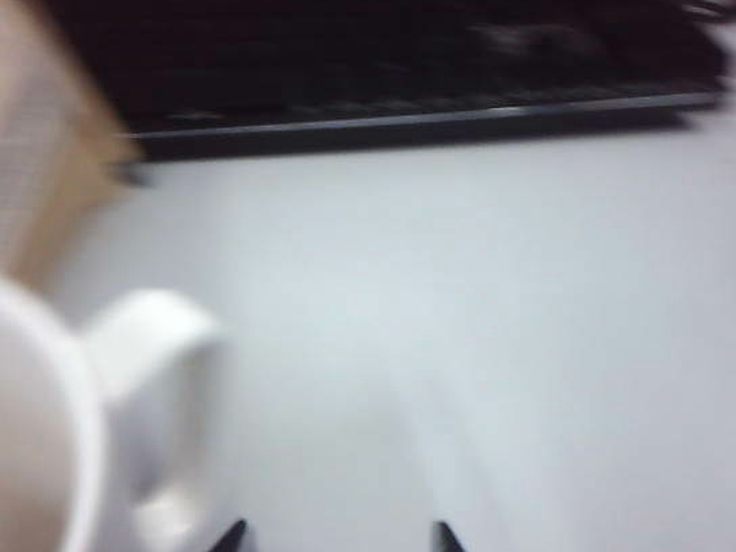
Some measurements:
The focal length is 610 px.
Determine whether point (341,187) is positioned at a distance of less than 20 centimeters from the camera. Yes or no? No
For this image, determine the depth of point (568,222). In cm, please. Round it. The z-distance from the camera to point (568,222) is 30 centimeters.
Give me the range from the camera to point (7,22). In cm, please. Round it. In this image, the depth of point (7,22) is roughly 22 centimeters.
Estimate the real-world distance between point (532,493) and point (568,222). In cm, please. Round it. Point (532,493) and point (568,222) are 15 centimeters apart.
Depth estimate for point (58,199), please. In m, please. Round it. The estimated depth of point (58,199) from the camera is 0.25 meters.
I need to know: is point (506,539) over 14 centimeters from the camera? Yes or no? Yes
